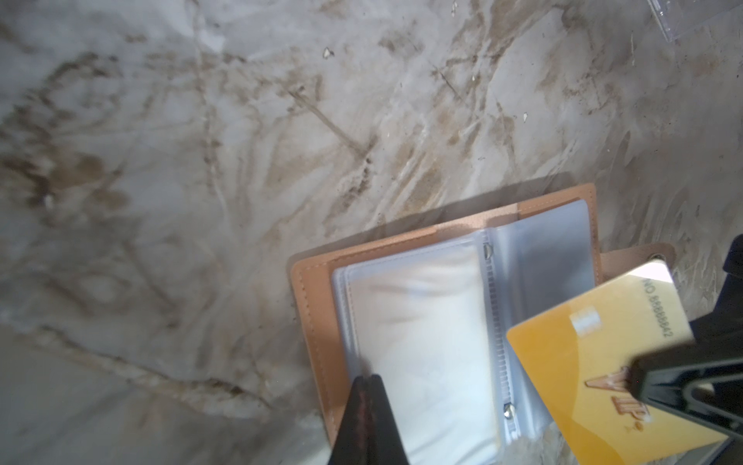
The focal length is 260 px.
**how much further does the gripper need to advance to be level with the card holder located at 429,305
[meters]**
0.024 meters

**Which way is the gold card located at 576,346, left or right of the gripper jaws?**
right

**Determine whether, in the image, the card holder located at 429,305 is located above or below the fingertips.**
above

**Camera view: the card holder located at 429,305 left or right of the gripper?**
right

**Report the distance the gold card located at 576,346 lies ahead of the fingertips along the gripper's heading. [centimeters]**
1.1 centimeters

